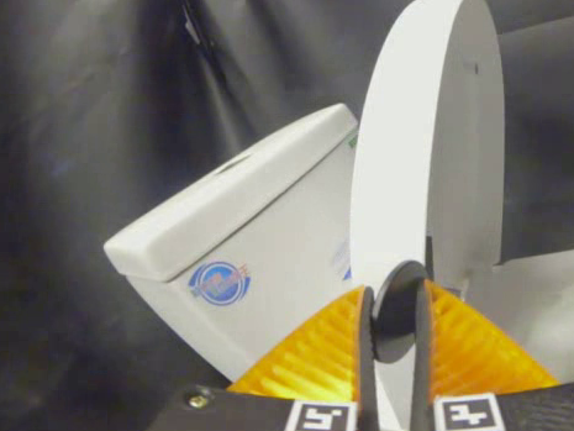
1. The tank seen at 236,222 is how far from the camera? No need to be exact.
0.35m.
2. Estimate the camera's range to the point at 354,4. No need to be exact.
0.65m.
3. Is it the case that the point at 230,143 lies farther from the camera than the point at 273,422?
Yes.
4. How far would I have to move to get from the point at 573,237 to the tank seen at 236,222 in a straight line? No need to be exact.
0.69m.
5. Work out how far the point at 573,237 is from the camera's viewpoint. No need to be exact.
0.67m.
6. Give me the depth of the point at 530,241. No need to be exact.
0.74m.
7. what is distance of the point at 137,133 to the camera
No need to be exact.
0.64m.
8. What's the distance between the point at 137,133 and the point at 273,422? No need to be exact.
0.65m.
